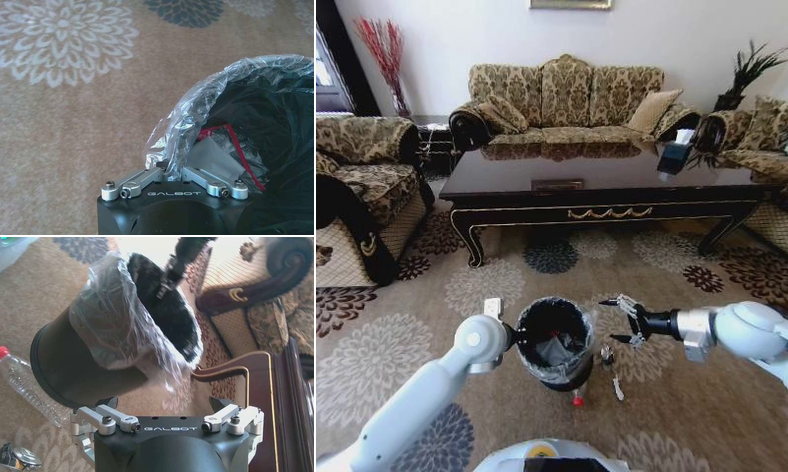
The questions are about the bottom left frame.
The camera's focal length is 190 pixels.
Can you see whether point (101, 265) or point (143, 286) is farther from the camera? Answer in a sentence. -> Seen from the camera, of point (101, 265) and point (143, 286) the further one is point (143, 286).
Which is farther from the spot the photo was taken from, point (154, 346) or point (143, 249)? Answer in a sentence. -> Of point (154, 346) and point (143, 249), the one sitting further away is point (143, 249).
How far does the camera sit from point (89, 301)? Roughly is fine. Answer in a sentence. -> Point (89, 301) is at a depth of 10in.
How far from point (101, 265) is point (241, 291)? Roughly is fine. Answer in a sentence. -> In the real scene, point (241, 291) and point (101, 265) are separated by 42in, point to point.
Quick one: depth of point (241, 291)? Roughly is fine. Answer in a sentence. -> The z-distance from the camera to point (241, 291) is 44in.
